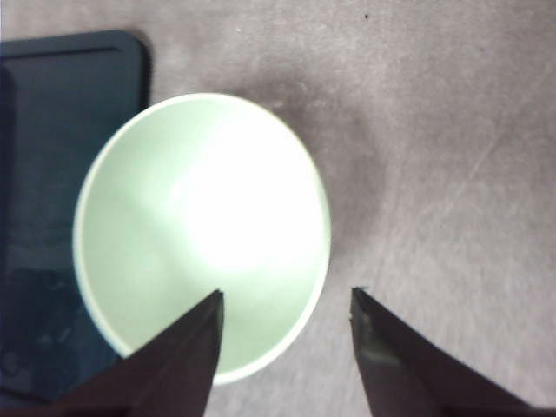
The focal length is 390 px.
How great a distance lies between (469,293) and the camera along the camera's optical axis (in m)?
0.20

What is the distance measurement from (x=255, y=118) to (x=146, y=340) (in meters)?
0.13

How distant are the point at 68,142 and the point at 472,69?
26.2cm

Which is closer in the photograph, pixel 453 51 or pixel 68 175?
pixel 453 51

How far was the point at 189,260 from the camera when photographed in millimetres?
251

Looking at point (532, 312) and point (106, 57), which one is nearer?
point (532, 312)

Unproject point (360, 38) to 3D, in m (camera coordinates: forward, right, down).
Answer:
(0.224, 0.043, -0.096)

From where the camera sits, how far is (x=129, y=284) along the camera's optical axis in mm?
223

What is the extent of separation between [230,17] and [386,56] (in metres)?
0.10

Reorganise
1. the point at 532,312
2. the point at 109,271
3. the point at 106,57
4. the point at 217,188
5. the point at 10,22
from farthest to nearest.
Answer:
1. the point at 10,22
2. the point at 106,57
3. the point at 217,188
4. the point at 109,271
5. the point at 532,312

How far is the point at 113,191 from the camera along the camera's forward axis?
0.22 meters

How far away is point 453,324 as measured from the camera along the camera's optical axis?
7.94 inches

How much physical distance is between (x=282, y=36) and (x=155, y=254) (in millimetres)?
154

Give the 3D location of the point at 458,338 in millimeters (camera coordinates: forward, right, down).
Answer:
(201, 88, 66)

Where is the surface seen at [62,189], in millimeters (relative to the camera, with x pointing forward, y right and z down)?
(278, -156, -12)

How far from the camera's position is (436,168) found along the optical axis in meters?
0.21

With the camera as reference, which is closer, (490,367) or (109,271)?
(490,367)

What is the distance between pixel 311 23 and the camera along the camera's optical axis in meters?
0.23

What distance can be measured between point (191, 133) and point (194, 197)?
0.05 metres

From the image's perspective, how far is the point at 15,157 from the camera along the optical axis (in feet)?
0.96

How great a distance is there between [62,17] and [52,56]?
0.103ft

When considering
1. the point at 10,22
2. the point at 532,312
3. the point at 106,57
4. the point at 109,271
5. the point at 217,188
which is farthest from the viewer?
the point at 10,22

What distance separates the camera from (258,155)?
221mm
